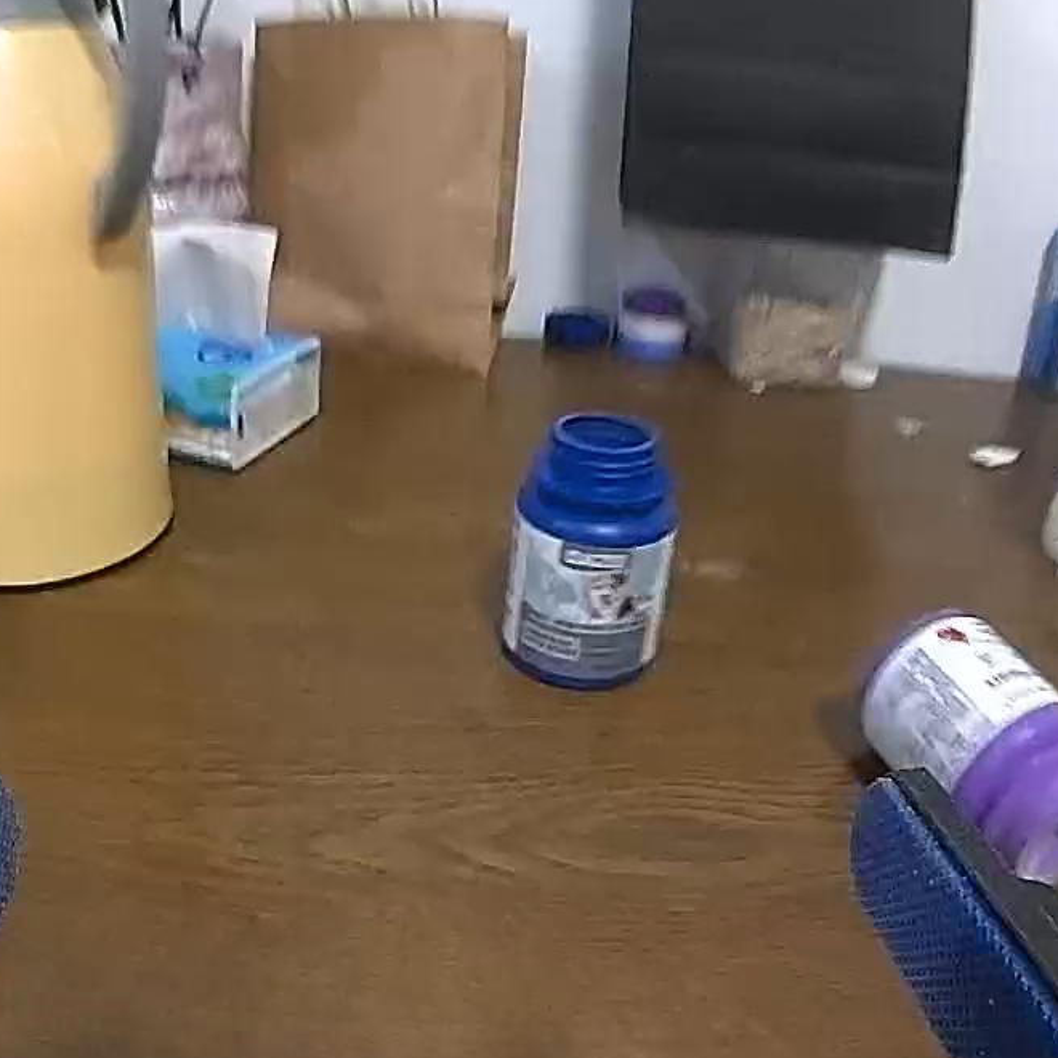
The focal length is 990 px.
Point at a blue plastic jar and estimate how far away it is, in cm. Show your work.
Pixel: (593, 533)
Edge pixels: (573, 686), (609, 414)
Span in the image = sqrt((609 - 573)^2 + (686 - 414)^2) = 274 px
True span ≈ 10.7 cm
Depth = focal length * true span / span in the image = 990 * 10.7 / 274 = 38.7 cm
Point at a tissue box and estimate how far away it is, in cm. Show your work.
Pixel: (238, 403)
Edge pixels: (232, 469), (240, 342)
Span in the image = sqrt((240 - 232)^2 + (469 - 342)^2) = 127 px
True span ≈ 7.4 cm
Depth = focal length * true span / span in the image = 990 * 7.4 / 127 = 57.7 cm
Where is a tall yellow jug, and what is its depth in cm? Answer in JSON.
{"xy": [5, 143], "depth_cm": 35.1}
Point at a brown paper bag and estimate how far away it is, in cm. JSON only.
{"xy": [379, 121], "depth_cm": 69.8}
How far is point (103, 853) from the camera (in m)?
0.293
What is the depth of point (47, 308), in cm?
38.5
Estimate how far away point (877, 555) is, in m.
0.502
